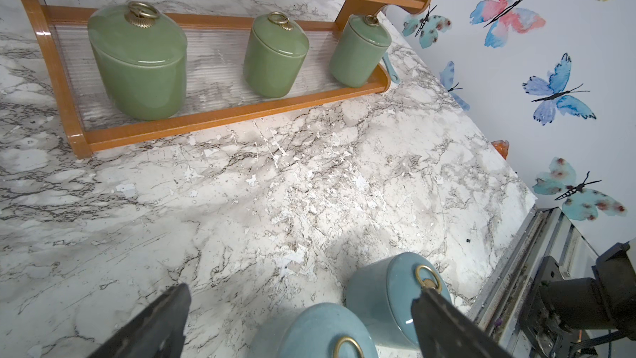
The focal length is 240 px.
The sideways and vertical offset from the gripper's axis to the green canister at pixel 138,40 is 13.2cm left and 8.2cm up.
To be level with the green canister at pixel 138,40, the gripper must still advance 15.4cm.
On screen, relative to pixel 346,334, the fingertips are higher.
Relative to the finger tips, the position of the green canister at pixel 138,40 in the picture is higher.
